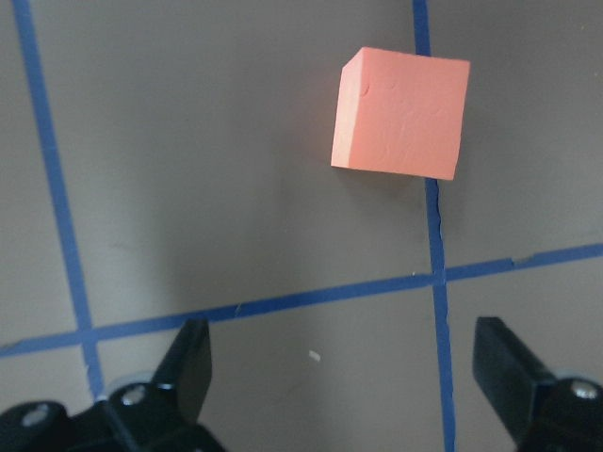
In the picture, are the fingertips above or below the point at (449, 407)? Above.
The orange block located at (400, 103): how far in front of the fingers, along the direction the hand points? 9.3 cm.
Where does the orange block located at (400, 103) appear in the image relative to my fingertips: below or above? Above.
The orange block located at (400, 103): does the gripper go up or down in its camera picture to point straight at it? Up.
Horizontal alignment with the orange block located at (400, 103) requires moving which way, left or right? Right.
